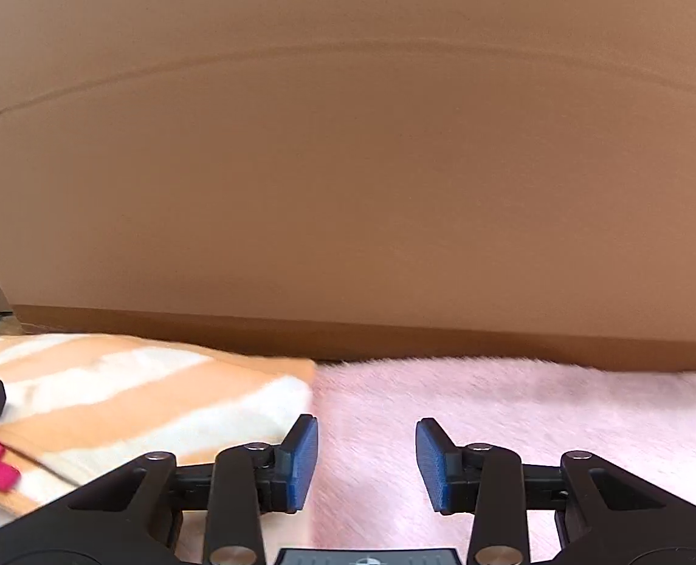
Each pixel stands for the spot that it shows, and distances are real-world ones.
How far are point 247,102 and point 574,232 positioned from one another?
6.48 inches

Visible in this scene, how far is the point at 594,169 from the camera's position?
185mm

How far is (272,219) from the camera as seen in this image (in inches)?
8.57

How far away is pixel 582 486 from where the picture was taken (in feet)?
0.238

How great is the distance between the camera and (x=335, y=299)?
241 millimetres

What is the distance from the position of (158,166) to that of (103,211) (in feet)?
0.165

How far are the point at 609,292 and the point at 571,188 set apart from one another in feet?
0.220

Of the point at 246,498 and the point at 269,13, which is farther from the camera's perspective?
the point at 269,13

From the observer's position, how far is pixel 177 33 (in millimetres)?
170

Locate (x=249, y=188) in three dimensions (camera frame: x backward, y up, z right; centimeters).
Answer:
(-20.9, 4.5, -4.7)

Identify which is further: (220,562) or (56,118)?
(56,118)

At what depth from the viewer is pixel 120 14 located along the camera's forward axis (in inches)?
6.51

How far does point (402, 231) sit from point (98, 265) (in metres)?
0.182

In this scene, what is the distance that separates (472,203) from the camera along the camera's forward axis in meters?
0.203

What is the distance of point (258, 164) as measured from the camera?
202 mm

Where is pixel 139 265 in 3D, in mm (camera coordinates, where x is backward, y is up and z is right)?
(-245, 11, -121)

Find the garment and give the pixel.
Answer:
[122,401]
